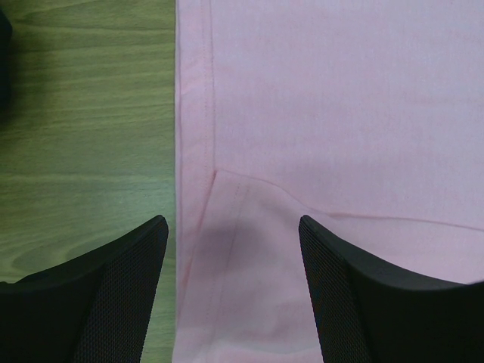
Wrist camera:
- The pink cloth @ column 345, row 103: nearer than 20 cm to the end effector's fingertips? True or false?
- True
